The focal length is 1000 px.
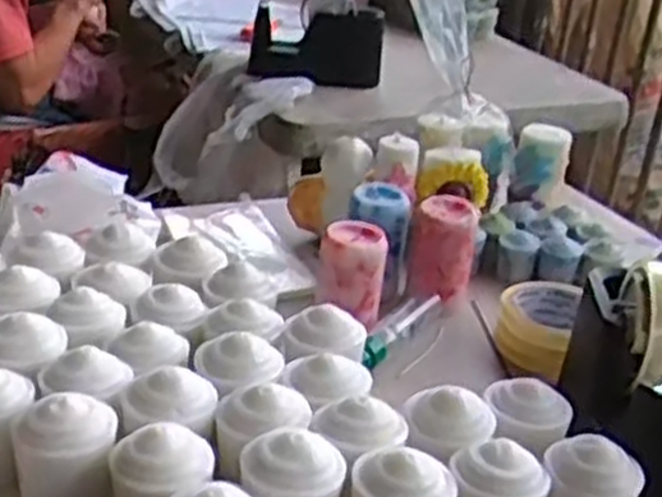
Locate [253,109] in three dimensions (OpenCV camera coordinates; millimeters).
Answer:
(-103, -186, 1354)

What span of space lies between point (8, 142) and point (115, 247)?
35.40 inches

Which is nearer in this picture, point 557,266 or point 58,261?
point 58,261

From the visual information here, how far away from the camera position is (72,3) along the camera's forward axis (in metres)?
1.689

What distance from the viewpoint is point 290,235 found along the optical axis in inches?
38.38

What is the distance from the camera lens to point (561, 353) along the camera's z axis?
76.8 centimetres

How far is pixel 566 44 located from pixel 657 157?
0.411 m

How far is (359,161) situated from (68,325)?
0.362 m

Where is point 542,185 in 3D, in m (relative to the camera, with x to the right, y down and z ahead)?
(0.211, -0.062, 1.005)

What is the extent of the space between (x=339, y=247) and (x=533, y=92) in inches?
34.64

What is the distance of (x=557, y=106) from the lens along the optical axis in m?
1.511

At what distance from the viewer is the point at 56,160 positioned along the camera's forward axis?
88.7cm

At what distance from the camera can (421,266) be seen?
86.3cm

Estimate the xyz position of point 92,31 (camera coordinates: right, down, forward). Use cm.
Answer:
(-42.6, -38.8, 181.6)

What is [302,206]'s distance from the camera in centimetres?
99.8

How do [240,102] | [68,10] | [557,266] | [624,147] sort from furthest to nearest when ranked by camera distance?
[624,147] > [68,10] > [240,102] > [557,266]

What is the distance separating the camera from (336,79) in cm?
145.8

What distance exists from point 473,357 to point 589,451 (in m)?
0.257

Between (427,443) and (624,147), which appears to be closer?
(427,443)

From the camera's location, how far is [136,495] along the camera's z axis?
21.54 inches

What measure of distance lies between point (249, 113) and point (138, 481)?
2.840 feet

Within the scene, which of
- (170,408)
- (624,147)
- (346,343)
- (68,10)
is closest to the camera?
(170,408)
